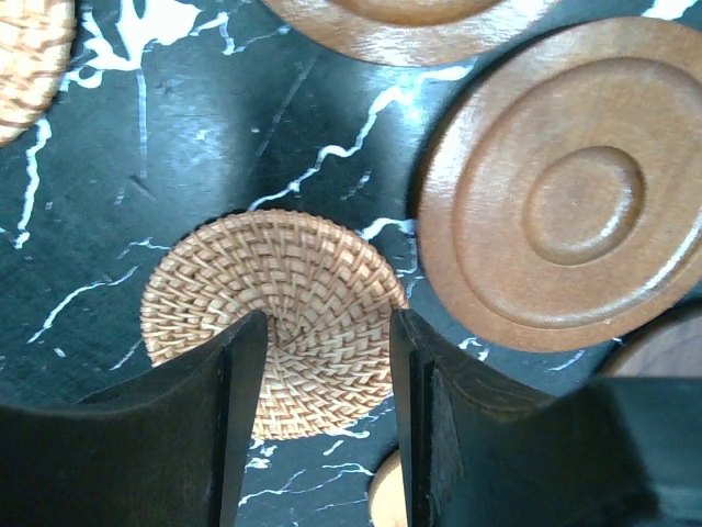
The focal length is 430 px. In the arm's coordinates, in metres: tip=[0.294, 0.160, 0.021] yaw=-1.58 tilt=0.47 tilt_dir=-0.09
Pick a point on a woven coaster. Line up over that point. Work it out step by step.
Woven coaster: at (327, 293)
Where the gripper would land: (328, 311)
Offset right in the picture ~ 0.000 m
Offset up in the picture ~ 0.008 m
Picture right, in the arm's axes = (cos(yaw), sin(yaw)) = (cos(-1.58), sin(-1.58)) = (-0.009, -1.000)
Picture up, in the arm's axes = (-sin(yaw), cos(yaw)) = (1.000, -0.009)
Move = offset right * picture right + offset up * picture up = 0.000 * (-0.009, -1.000) + 0.008 * (1.000, -0.009) = (0.008, 0.000) m
Target = tip + move = (0.294, 0.160) + (0.008, 0.000) = (0.302, 0.160) m
Length of the move = sqrt(0.008**2 + 0.000**2) = 0.008 m
Lined up before moving (within 0.02 m)? 0.008 < 0.02, so yes
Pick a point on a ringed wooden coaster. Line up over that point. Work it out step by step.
Ringed wooden coaster: at (562, 198)
Where the gripper would land: (328, 311)
Offset right in the picture ~ 0.076 m
Offset up in the picture ~ 0.042 m
Picture right, in the arm's axes = (cos(yaw), sin(yaw)) = (cos(-1.58), sin(-1.58)) = (-0.009, -1.000)
Picture up, in the arm's axes = (-sin(yaw), cos(yaw)) = (1.000, -0.009)
Move = offset right * picture right + offset up * picture up = 0.076 * (-0.009, -1.000) + 0.042 * (1.000, -0.009) = (0.041, -0.076) m
Target = tip + move = (0.294, 0.160) + (0.041, -0.076) = (0.335, 0.084) m
Length of the move = sqrt(0.041**2 + (-0.076)**2) = 0.086 m
Lined up before moving (within 0.02 m)? 0.086 >= 0.02, so no
